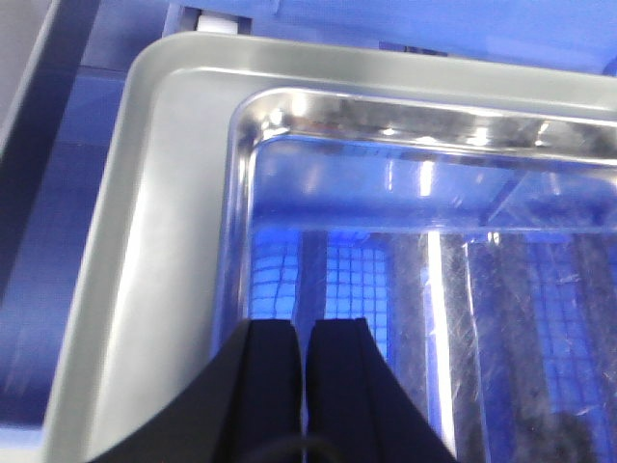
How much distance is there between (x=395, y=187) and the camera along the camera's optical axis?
22.2 cm

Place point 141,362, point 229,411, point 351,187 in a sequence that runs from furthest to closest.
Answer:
point 351,187 → point 141,362 → point 229,411

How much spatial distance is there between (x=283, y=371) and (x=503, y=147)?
187mm

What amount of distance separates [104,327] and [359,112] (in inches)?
5.38

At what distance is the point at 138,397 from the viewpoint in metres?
0.158

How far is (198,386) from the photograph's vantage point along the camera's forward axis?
0.083 meters

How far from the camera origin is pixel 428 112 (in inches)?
8.57

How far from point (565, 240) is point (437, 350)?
9.0 centimetres

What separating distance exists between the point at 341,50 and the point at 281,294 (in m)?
0.125

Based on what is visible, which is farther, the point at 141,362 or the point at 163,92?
the point at 163,92

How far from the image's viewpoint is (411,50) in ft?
0.875

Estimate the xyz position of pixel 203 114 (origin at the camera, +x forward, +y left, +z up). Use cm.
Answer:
(21.5, 4.2, 4.3)

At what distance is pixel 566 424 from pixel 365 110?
0.154m

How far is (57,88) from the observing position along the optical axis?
0.749 ft

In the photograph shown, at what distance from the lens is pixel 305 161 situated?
0.217 meters

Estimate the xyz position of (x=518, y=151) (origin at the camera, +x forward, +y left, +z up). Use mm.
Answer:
(234, -109, 29)

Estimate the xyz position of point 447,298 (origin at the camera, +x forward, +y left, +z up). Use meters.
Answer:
(0.205, -0.065, -0.038)

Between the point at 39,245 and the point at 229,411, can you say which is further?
the point at 39,245

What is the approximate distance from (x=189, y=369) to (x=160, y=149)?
0.304 ft

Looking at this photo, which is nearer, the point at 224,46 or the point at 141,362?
the point at 141,362

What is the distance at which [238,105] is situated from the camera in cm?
20.4

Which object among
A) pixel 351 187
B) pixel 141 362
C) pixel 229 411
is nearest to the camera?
pixel 229 411

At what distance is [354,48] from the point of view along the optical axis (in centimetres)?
24.0
